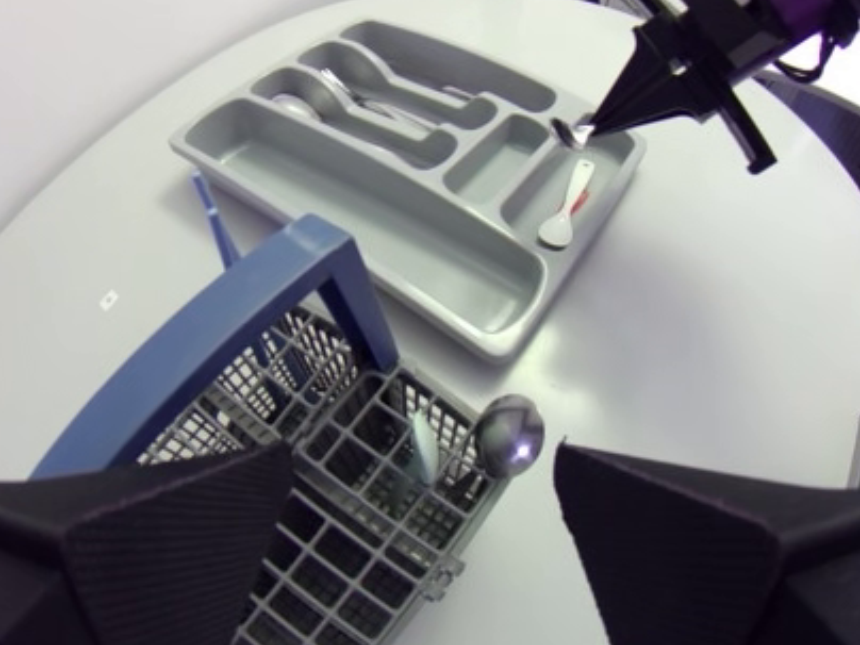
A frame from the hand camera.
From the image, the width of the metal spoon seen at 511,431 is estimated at 1.0 inches.
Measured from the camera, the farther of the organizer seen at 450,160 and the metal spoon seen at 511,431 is the organizer.
